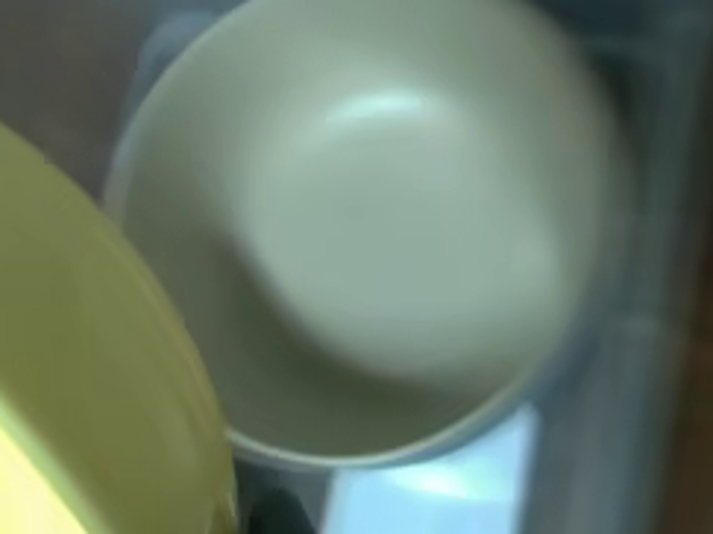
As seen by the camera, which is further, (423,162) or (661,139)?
(423,162)

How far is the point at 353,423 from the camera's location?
0.332m

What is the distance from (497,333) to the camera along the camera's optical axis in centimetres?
34.8

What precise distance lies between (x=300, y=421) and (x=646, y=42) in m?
0.199

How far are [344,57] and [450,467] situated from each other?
0.159 metres

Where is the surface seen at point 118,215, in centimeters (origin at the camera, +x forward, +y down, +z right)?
(33.7, -1.9, -8.6)

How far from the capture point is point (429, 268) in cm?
36.8

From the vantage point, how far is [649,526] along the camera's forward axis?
1.135 feet

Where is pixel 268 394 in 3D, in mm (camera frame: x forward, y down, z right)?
(342, 45, -33)

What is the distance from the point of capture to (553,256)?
1.104 ft

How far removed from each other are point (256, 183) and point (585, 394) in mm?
146

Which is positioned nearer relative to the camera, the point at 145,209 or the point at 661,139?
the point at 661,139

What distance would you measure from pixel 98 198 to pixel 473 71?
19.0cm

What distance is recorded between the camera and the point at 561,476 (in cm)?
35.6

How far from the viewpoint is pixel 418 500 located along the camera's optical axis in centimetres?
36.9

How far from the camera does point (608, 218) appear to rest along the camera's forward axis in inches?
11.18

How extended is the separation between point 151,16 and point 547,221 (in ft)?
0.707

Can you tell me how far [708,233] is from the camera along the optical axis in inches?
14.32

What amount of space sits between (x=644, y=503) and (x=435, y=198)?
12.9 centimetres

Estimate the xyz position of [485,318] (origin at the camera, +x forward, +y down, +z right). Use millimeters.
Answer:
(353, 18, 45)
